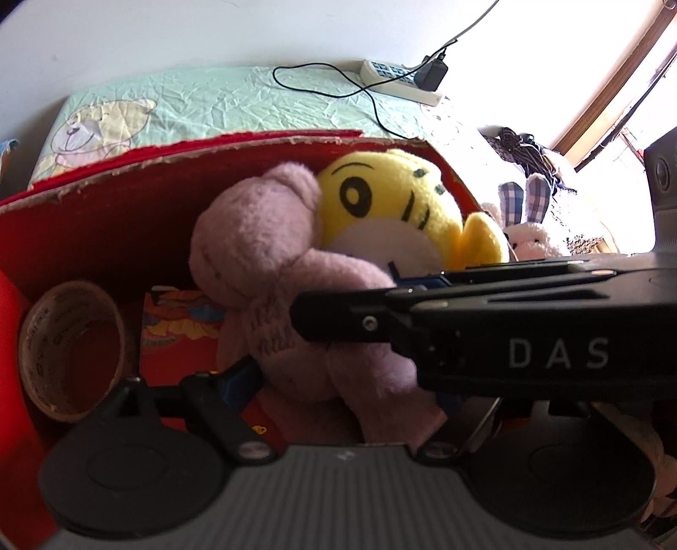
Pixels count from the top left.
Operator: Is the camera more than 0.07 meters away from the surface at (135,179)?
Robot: yes
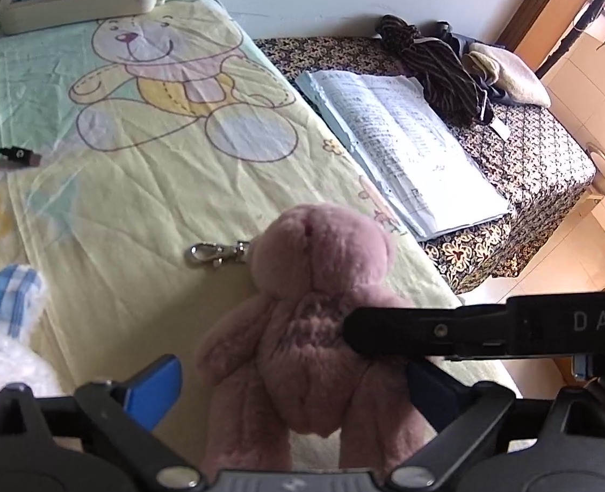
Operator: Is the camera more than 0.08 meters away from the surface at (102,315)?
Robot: yes
